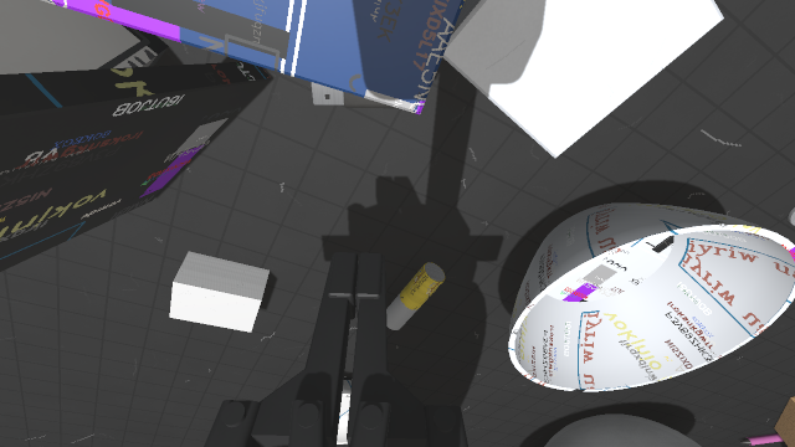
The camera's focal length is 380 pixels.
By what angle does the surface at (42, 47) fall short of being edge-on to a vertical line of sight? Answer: 0 deg
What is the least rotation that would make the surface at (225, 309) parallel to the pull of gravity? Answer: 90 deg
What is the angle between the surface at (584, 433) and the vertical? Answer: 42 deg
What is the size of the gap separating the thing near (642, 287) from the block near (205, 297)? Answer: 13cm
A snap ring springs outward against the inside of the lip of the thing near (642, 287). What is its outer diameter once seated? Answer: 12cm
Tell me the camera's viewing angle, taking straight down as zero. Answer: 41 deg
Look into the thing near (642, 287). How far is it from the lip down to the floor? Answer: 4cm
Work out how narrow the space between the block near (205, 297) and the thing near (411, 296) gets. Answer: 7cm
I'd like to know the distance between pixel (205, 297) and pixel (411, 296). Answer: 11cm
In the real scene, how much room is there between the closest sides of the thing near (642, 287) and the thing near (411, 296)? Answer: 4cm
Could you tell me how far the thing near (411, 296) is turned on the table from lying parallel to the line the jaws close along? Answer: 62 deg
